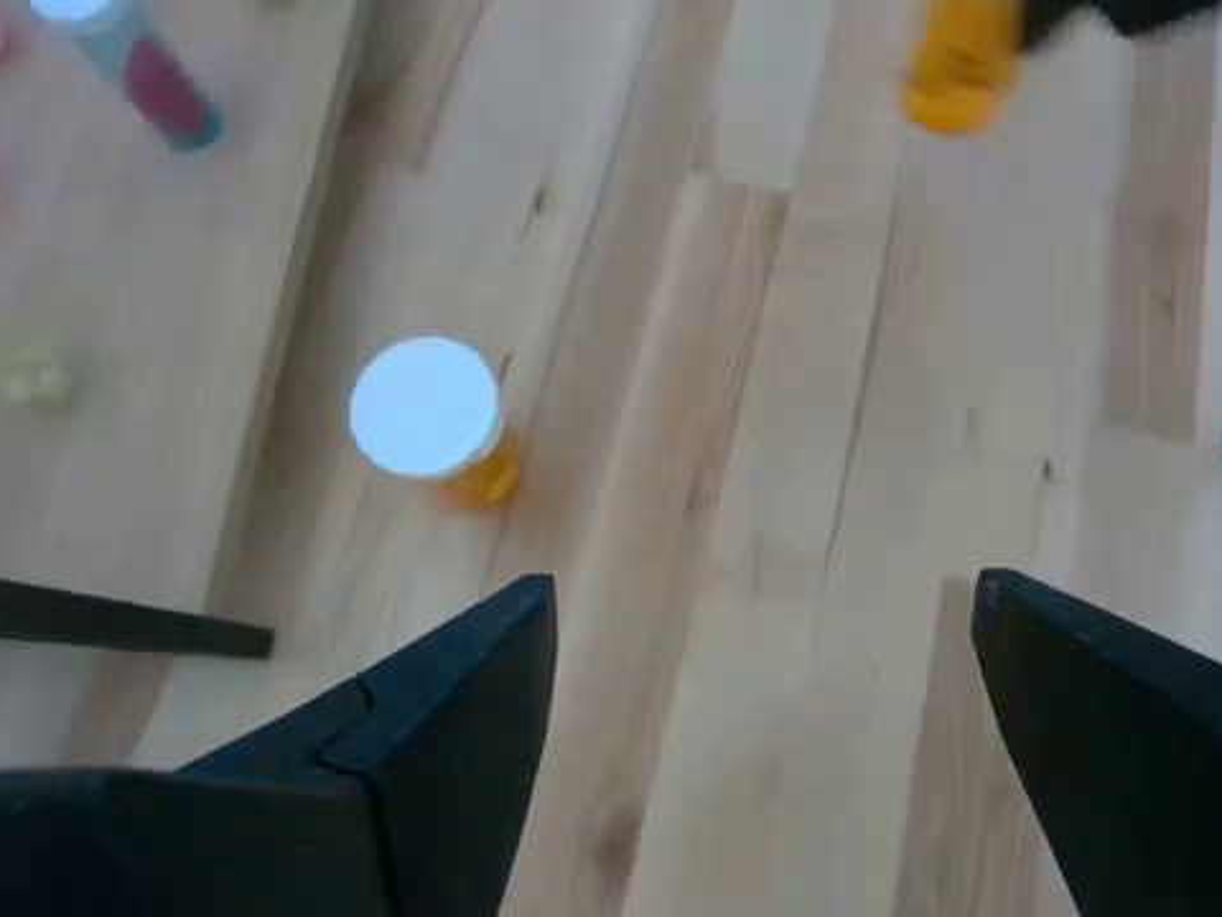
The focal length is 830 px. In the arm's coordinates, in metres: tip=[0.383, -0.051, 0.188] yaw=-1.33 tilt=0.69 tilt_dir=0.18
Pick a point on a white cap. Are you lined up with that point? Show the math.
White cap: at (423, 406)
Where the gripper would land, going straight down: (697, 700)
Error right in the image ≈ -0.086 m
Error up in the image ≈ 0.082 m
Image right, in the arm's axes = (cos(yaw), sin(yaw)) = (cos(-1.33), sin(-1.33)) = (0.238, -0.971)
Image up, in the arm's axes = (-sin(yaw), cos(yaw)) = (0.971, 0.238)
Move = error right * image right + error up * image up = -0.086 * (0.238, -0.971) + 0.082 * (0.971, 0.238) = (0.059, 0.103) m
Target = tip + move = (0.383, -0.051) + (0.059, 0.103) = (0.442, 0.052) m
Length of the move = sqrt(0.059^2 + 0.103^2) = 0.119 m
Lined up (within 0.02 m)? 0.119 >= 0.02, so no
